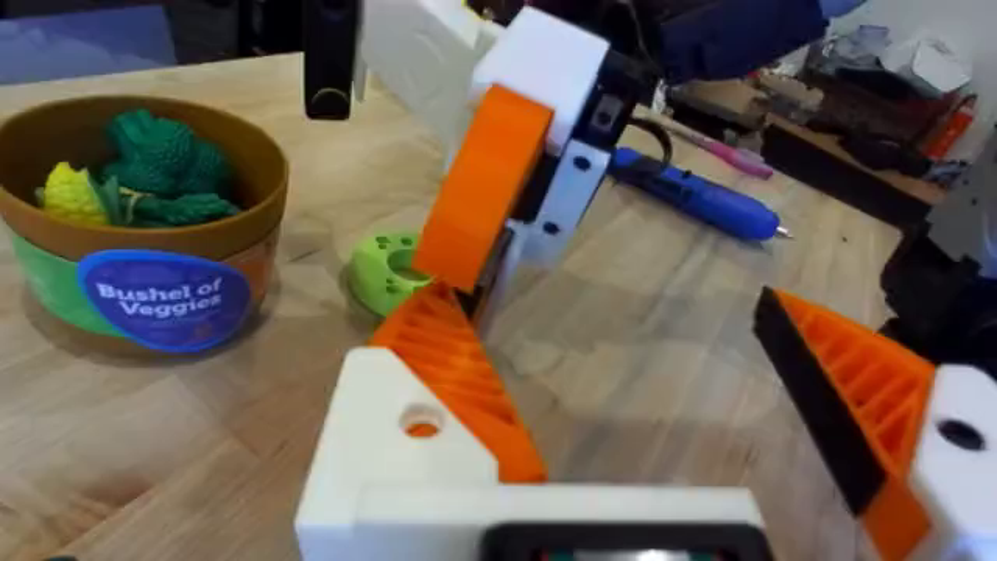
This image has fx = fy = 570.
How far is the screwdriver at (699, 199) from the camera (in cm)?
62.8
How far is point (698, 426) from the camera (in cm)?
39.8
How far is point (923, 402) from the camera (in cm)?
11.4
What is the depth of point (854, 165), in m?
1.795
